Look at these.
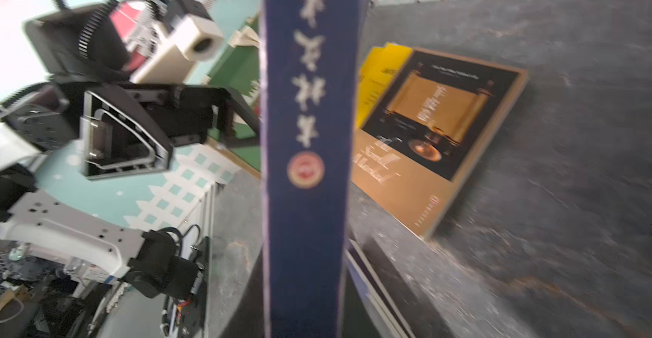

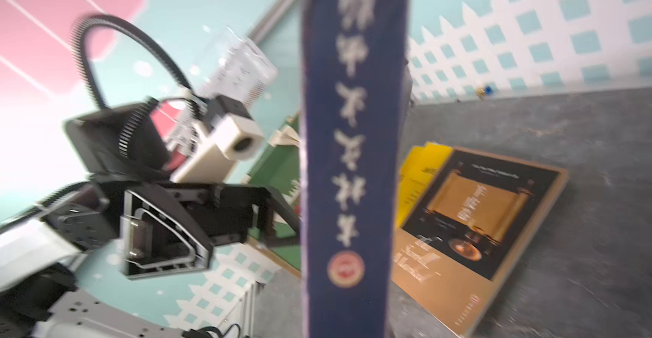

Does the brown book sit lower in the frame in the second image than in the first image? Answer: yes
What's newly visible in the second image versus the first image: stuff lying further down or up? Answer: up
